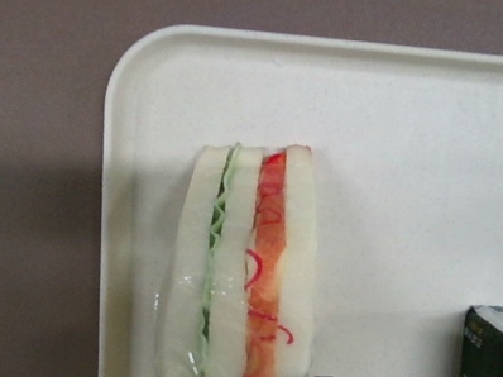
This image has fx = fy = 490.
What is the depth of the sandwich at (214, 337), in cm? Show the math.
Actual span ≈ 4.7 cm
Endpoints: (160, 332), (311, 346)
Span in the image = √((311 − 160)² + (346 − 332)²) = 152 px
Distance = focal length × actual span ÷ span in the image = 490 × 4.7 ÷ 152 = 15.2 cm
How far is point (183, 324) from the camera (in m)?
0.151
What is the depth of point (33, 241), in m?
0.224
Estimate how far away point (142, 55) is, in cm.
20.8
